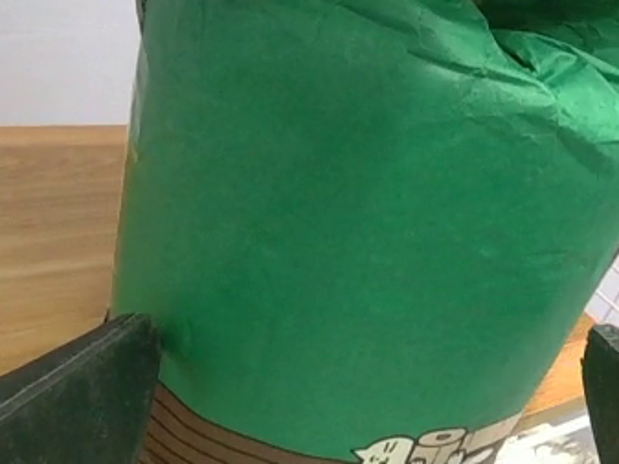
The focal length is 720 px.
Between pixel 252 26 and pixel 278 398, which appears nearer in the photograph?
pixel 252 26

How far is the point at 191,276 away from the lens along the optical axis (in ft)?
0.491

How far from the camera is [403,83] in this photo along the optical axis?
11.8 centimetres

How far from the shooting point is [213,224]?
5.61 inches

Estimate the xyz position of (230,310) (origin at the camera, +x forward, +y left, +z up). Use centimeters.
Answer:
(14.7, 1.5, -1.6)

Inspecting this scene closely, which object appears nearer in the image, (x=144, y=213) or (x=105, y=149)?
(x=144, y=213)

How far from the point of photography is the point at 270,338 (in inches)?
5.71

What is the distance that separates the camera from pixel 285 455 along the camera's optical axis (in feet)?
0.502

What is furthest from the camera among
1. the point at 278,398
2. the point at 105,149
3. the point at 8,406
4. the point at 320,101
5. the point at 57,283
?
the point at 105,149

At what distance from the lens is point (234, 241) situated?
0.464 ft

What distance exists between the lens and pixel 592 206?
12.4 centimetres

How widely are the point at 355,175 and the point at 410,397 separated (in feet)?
0.163

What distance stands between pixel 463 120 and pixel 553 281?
38mm

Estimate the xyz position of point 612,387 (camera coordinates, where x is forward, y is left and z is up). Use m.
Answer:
(0.121, -0.054, -0.028)

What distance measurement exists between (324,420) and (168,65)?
0.076 meters

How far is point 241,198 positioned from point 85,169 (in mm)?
156

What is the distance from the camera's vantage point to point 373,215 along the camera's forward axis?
129mm

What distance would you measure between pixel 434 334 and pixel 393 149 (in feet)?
0.130

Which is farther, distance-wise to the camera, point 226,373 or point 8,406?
point 226,373

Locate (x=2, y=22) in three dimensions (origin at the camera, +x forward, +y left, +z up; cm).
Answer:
(38.2, 15.2, 10.4)

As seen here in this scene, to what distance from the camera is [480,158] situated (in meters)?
0.121

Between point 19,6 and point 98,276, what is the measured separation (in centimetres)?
21.8

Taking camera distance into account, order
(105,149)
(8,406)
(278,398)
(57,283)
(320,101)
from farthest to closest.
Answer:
1. (105,149)
2. (57,283)
3. (278,398)
4. (320,101)
5. (8,406)
